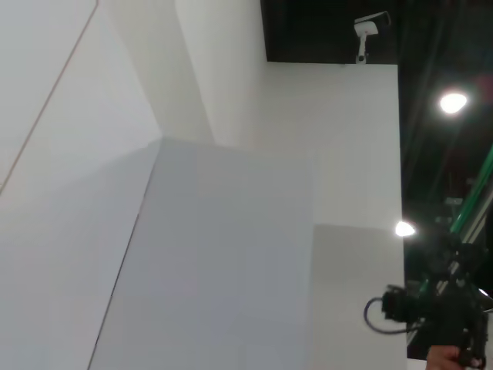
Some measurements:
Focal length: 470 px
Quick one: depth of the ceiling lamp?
11.8 feet
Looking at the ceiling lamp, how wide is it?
0.7 feet
